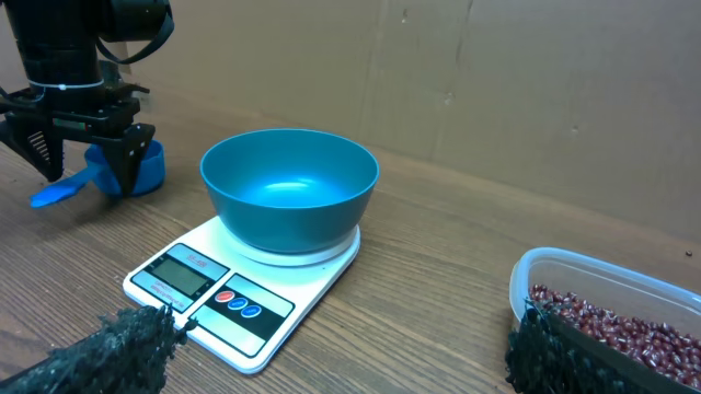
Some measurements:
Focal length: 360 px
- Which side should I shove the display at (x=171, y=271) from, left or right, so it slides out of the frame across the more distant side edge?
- Left
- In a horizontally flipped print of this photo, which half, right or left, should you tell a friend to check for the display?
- Right
